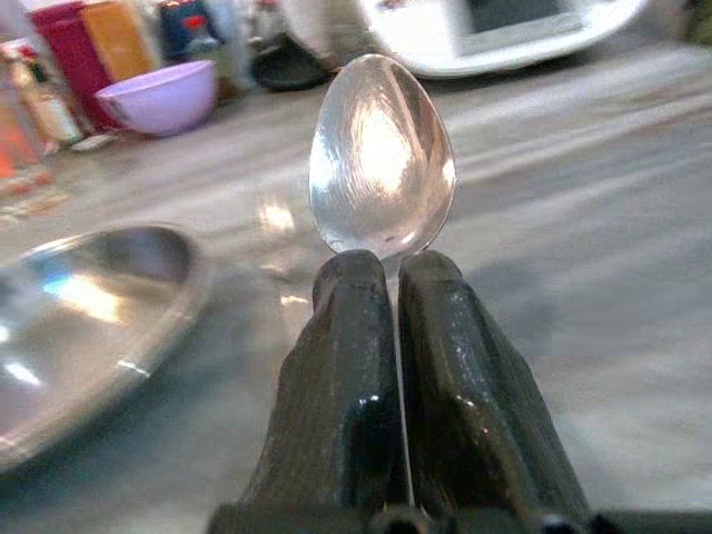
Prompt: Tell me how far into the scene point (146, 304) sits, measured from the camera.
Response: About 8.3 in

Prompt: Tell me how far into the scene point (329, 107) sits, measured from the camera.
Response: About 5.3 in

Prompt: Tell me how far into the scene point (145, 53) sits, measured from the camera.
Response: About 23.1 in

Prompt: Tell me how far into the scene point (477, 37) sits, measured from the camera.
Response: About 15.5 in

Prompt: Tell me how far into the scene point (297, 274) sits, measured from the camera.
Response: About 8.6 in

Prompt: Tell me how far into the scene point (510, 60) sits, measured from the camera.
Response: About 15.2 in

